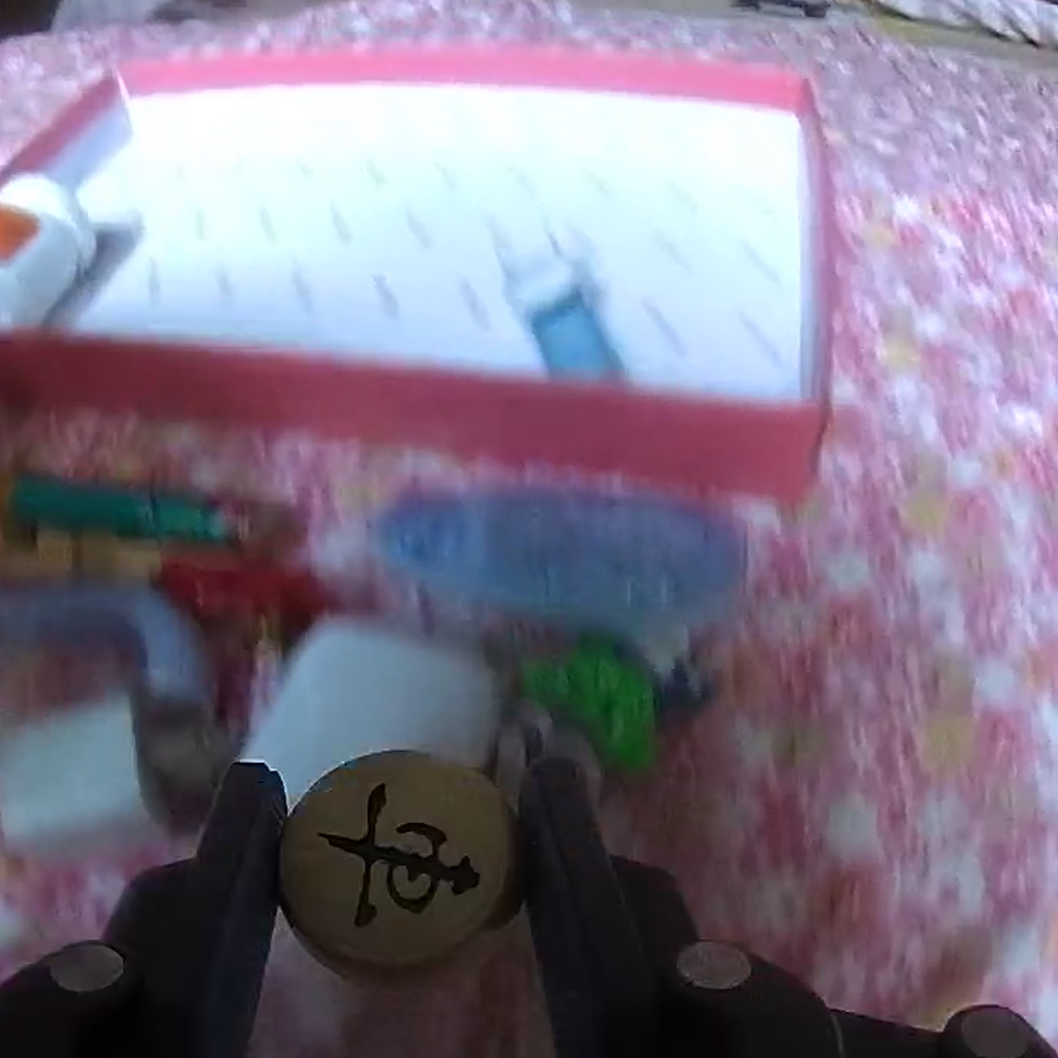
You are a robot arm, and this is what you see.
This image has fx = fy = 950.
Prompt: Does the round wooden disc fit in 6 centimeters of space side to side? (Y/N)
Response: Y

Prompt: What's the camera's distance to the round wooden disc, in cm?
Response: 10.8 centimeters

